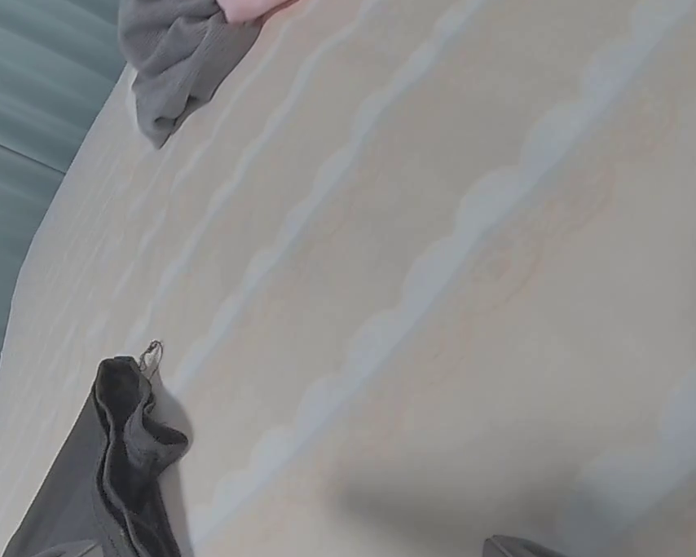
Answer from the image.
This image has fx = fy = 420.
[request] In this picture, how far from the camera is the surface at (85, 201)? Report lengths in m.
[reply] 0.629
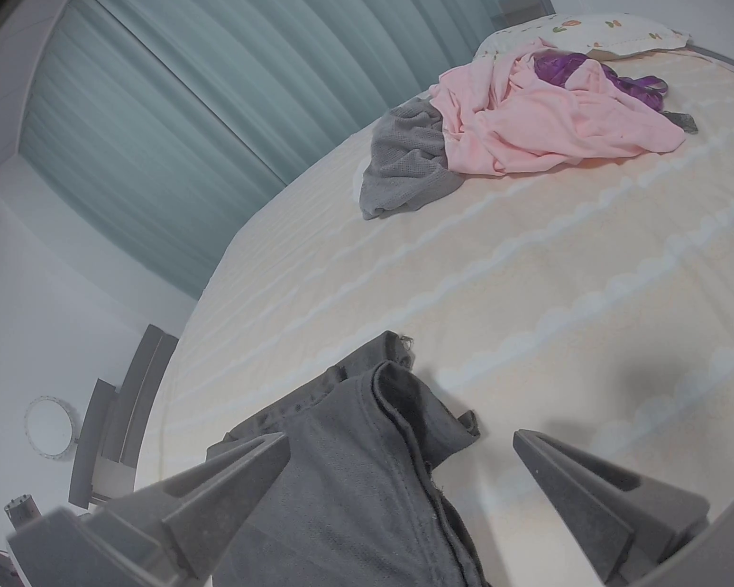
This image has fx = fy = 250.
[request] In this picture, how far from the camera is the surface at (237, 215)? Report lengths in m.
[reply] 1.651
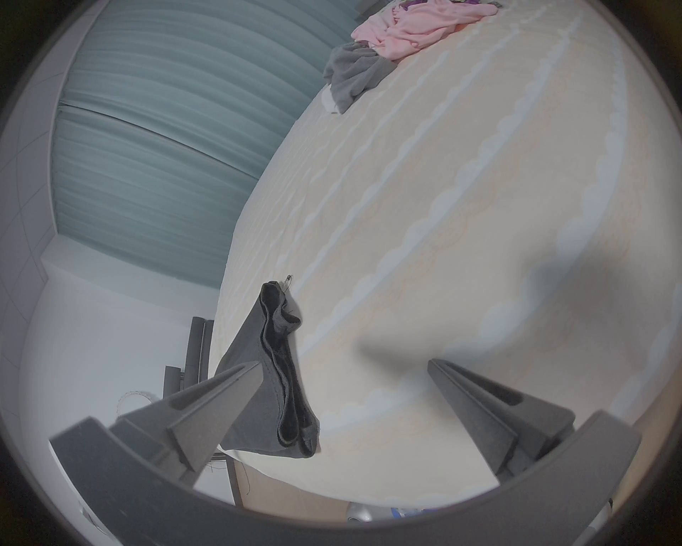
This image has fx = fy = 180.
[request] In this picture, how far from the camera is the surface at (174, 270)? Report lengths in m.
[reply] 1.794
